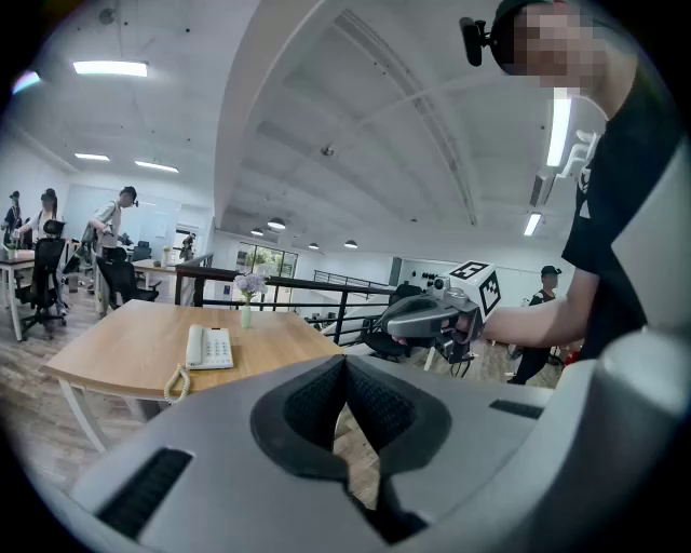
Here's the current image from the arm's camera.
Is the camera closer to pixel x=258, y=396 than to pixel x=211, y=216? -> yep
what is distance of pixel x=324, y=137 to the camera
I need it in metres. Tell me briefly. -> Maybe 2.54 metres.
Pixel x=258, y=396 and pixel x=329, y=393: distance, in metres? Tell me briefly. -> Close to 0.04 metres.
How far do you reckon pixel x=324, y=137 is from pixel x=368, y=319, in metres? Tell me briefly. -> It's about 3.32 metres.
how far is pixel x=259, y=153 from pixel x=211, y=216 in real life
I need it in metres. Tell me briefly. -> approx 2.78 metres
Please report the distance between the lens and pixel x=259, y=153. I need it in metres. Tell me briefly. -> That's 2.97 metres.
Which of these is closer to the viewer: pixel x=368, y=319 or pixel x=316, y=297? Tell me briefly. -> Pretty sure it's pixel x=368, y=319.
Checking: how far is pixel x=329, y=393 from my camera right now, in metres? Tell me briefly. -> 0.08 metres from the camera.
